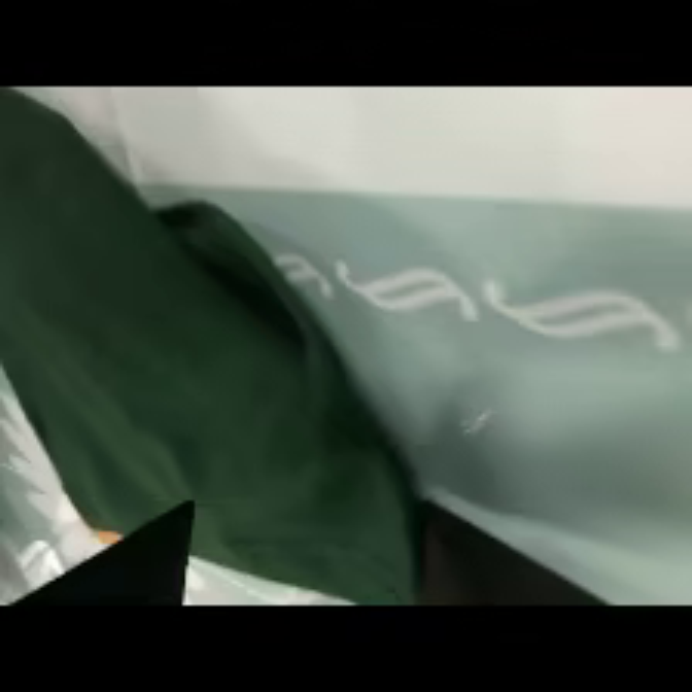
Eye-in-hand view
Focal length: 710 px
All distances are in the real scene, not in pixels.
The distance separating the spot at (x=607, y=230) and the spot at (x=585, y=560) is roughly 78 millimeters.
How much farther the spot at (x=103, y=257) is than the spot at (x=434, y=325) from the camera: 50 millimeters.
The camera's distance to the spot at (x=585, y=560) comes out to 161 millimeters.
